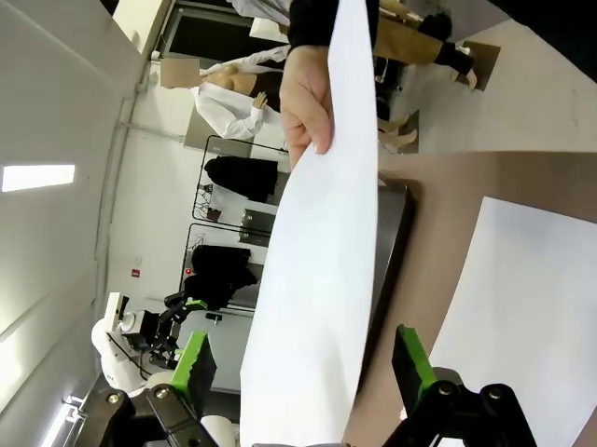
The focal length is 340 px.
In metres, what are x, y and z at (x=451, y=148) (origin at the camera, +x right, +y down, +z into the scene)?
(0.880, -0.498, 1.776)

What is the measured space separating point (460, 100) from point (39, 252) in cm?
349.4

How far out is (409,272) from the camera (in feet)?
1.517

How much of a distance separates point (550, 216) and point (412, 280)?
23.0 centimetres

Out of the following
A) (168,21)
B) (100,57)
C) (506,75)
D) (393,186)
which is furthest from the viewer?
(168,21)

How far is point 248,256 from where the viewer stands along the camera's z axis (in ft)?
14.567

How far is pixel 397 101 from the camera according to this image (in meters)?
2.534

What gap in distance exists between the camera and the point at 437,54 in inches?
59.62

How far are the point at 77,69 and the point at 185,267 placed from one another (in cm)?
289.4

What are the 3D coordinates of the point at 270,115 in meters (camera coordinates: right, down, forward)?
(-0.180, -0.709, 1.927)

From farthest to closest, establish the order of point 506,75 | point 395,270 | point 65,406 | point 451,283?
point 65,406 → point 506,75 → point 395,270 → point 451,283

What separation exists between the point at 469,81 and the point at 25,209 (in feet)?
10.684

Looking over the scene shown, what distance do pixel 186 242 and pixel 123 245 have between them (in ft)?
2.968

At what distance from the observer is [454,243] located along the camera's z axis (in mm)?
375

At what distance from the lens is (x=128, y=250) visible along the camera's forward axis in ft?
13.806

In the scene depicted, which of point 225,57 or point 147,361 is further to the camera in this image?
point 225,57

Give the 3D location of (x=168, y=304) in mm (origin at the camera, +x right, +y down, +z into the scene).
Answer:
(-255, 137, 608)

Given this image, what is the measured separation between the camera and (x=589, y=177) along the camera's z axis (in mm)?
201

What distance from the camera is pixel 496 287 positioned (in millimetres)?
294

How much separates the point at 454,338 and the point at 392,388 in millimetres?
143

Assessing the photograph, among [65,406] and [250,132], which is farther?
[65,406]

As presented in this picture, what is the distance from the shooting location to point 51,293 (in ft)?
8.779

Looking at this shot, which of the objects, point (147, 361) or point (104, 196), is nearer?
point (147, 361)
